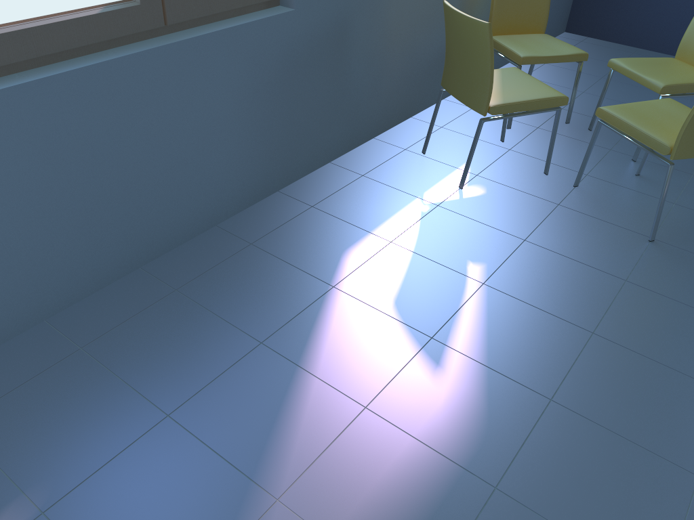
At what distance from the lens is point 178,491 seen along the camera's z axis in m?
1.41

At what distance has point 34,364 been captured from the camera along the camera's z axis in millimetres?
1704

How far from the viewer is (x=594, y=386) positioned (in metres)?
1.73

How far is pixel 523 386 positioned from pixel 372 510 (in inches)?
23.5

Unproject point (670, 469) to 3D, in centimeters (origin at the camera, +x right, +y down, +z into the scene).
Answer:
(82, 53, 152)

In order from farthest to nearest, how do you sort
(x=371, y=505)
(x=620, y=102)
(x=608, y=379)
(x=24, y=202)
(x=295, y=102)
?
1. (x=620, y=102)
2. (x=295, y=102)
3. (x=608, y=379)
4. (x=24, y=202)
5. (x=371, y=505)

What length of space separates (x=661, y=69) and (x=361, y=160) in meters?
1.52

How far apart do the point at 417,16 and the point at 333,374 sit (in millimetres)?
1938

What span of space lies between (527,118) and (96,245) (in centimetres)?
238

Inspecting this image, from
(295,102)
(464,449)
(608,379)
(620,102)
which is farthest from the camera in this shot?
(620,102)

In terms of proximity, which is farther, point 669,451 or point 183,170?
point 183,170

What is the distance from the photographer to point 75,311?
189 cm

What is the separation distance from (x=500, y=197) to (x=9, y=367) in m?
1.93

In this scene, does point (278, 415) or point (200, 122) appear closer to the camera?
point (278, 415)

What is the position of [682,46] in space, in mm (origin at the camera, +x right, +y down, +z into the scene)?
(1687, -1076, 3025)

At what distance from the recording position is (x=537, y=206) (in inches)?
100

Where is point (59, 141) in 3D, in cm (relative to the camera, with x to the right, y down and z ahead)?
(-79, -33, 166)

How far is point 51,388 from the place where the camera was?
1637 millimetres

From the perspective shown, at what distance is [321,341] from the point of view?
6.01ft

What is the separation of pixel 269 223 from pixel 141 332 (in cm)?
71

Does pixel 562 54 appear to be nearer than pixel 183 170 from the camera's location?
No

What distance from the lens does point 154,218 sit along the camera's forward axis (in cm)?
205

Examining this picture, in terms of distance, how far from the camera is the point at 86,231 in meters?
1.84
